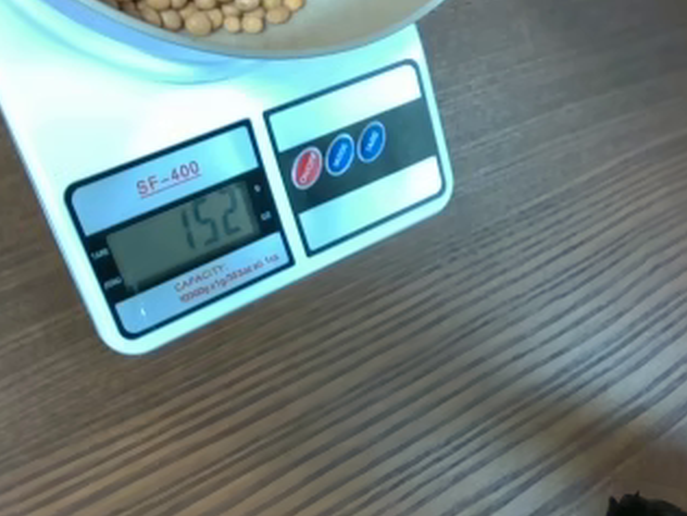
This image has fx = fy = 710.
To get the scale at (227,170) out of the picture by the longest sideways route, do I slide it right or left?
Right
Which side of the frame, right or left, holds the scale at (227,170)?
Left
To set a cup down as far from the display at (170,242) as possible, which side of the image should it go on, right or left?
Right
